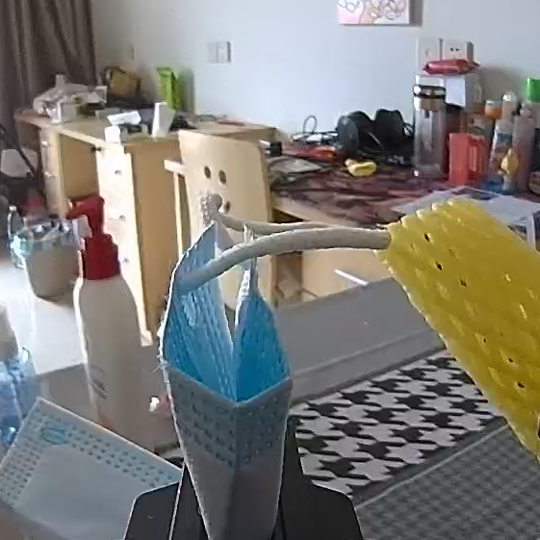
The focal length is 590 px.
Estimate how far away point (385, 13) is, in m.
1.45
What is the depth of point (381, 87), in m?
1.55
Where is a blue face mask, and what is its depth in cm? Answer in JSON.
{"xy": [246, 427], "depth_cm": 7.4}
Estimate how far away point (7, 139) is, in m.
3.03
